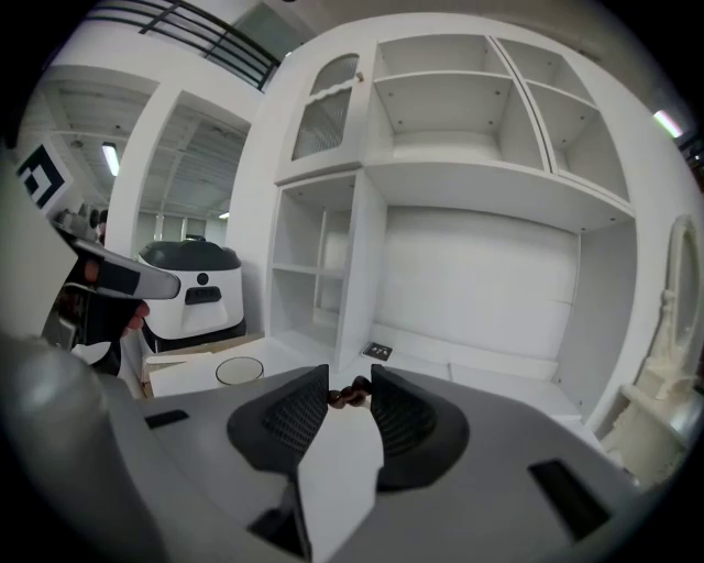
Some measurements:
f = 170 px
Question: Quick one: the spot at pixel x=353, y=233 nearer the lens than the cup near x=239, y=372?
Answer: no

Question: Quick one: the spot at pixel x=237, y=168 nearer the lens than the spot at pixel x=251, y=373?
Answer: no

Question: Quick one: the spot at pixel x=311, y=322 nearer the lens than the spot at pixel x=222, y=181?
Answer: yes

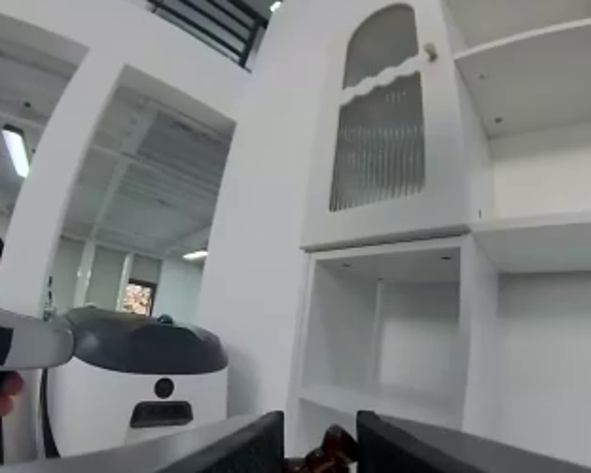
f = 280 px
Question: Quick one: the spot at pixel x=304, y=114 nearer the lens than the spot at pixel x=120, y=383?
Answer: no

Question: Quick one: the spot at pixel x=332, y=16 nearer the lens than the spot at pixel x=408, y=313?
Answer: no

Question: Quick one: the spot at pixel x=288, y=407 nearer the lens than the spot at pixel x=376, y=279?
Answer: yes

